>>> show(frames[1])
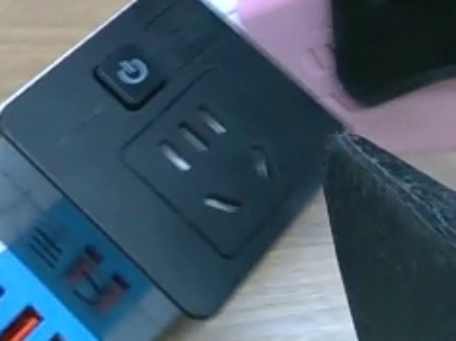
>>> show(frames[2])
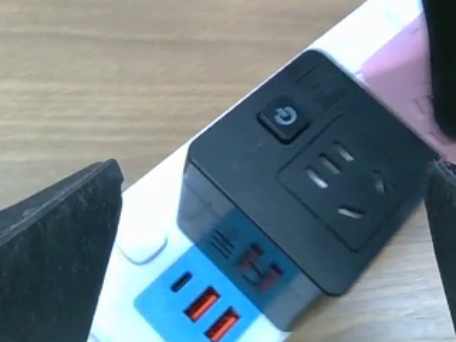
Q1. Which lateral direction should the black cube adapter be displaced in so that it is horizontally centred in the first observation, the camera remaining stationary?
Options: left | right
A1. right

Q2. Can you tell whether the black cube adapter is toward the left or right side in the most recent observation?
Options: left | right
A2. right

